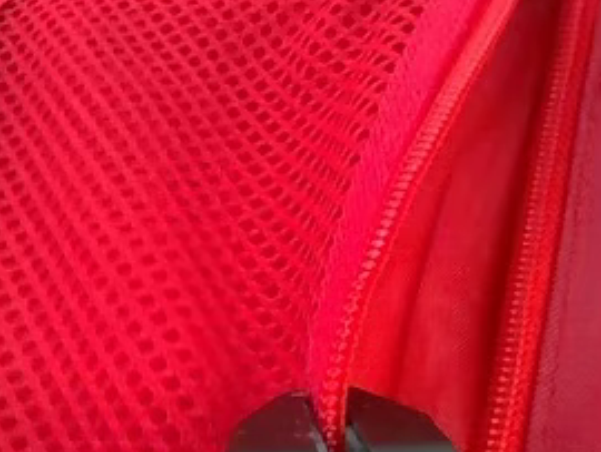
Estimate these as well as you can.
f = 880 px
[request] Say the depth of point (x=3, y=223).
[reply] 13.9 centimeters.
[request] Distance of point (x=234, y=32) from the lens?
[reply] 15.8 centimeters.
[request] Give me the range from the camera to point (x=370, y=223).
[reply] 10.3 centimeters.
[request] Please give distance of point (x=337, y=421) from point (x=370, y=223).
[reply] 2.8 centimeters.
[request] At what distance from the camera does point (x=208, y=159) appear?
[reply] 13.7 centimeters.
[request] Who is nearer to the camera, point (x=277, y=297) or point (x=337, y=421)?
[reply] Point (x=337, y=421).
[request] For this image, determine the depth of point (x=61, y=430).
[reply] 11.1 centimeters.
